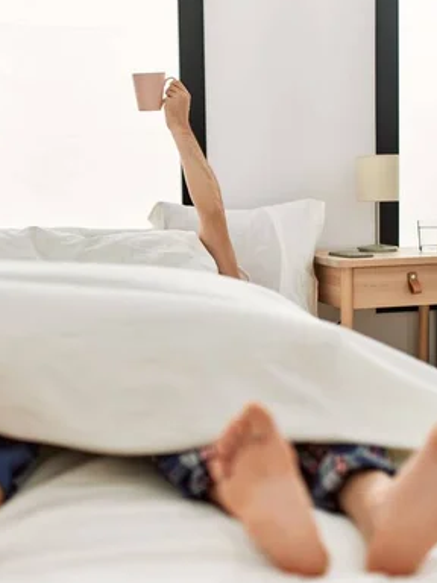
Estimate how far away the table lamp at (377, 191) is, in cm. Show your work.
Opposite edges: (378, 154), (378, 252)
Physical size ≈ 33.3 cm
Apparent size = 252 - 154 = 98 px
Focal length ≈ 820 px
Distance = focal length * physical size / apparent size = 820 * 33.3 / 98 = 278.6 cm
